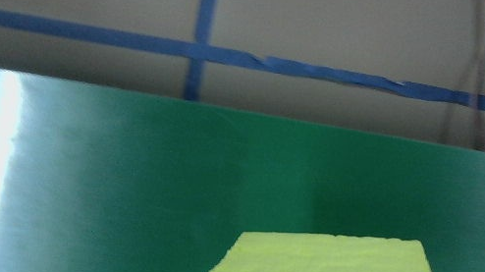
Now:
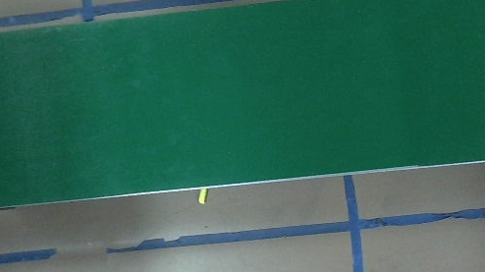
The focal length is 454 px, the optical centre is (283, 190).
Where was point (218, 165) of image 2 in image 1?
out of view
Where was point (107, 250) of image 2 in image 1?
out of view
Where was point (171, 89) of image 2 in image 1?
out of view
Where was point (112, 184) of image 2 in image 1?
out of view
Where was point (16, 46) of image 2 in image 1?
out of view
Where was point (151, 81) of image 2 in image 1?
out of view
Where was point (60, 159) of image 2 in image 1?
out of view
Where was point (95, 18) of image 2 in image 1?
out of view
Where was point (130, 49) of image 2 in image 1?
out of view
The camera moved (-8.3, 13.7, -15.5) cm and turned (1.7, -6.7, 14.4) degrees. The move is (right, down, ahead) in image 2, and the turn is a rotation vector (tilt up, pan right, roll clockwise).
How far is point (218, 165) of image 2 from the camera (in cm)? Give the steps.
Same point in image 1: out of view, so can't triangulate
Depth by eye ≈ 38.1 cm
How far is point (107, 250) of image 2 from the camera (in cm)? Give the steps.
Same point in image 1: out of view, so can't triangulate
Depth by eye ≈ 46.5 cm
